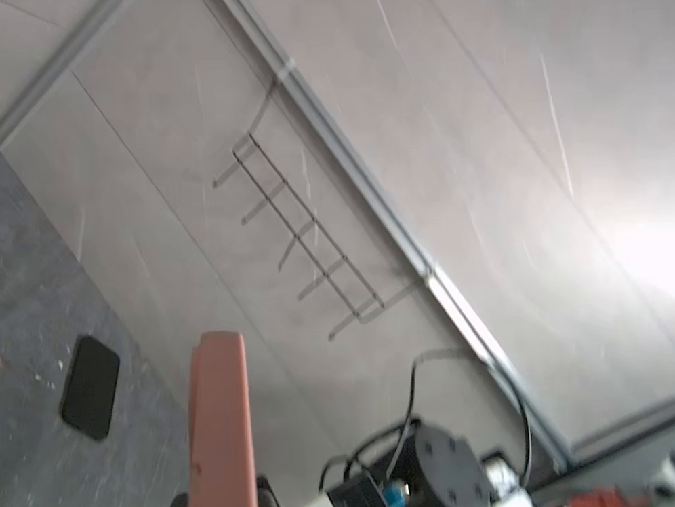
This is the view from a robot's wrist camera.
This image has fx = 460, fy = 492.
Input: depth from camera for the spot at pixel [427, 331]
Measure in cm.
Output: Approx. 80.7 cm
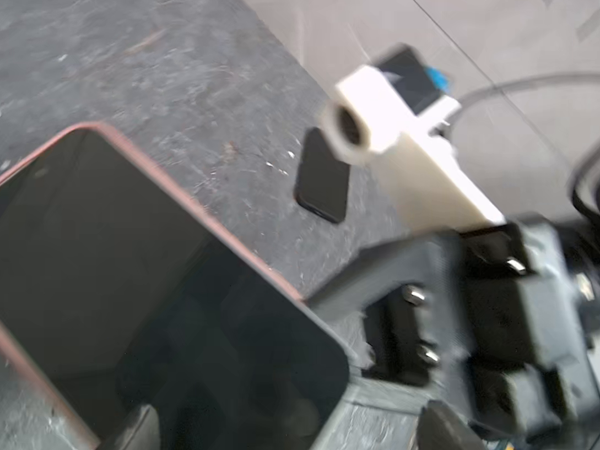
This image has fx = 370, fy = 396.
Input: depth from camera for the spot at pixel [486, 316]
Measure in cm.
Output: Approx. 13.8 cm
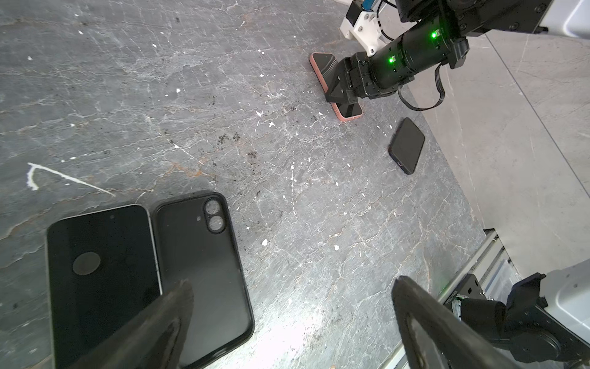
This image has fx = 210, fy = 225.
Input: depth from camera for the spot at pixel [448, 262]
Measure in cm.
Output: Approx. 41.6 cm
